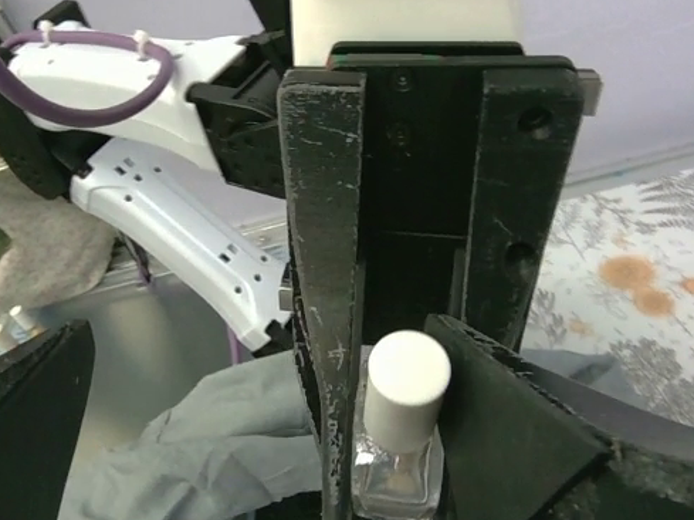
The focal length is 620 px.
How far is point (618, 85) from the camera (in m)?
0.672
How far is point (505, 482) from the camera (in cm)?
9.9
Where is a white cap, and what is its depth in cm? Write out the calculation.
Position in the image: (406, 361)
Opposite edges: (367, 389), (443, 395)
Span in the image = sqrt((443 - 367)^2 + (395 - 389)^2) = 76 px
True span ≈ 1.4 cm
Distance = focal length * true span / span in the image = 620 * 1.4 / 76 = 11.4 cm
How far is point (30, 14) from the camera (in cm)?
64.3
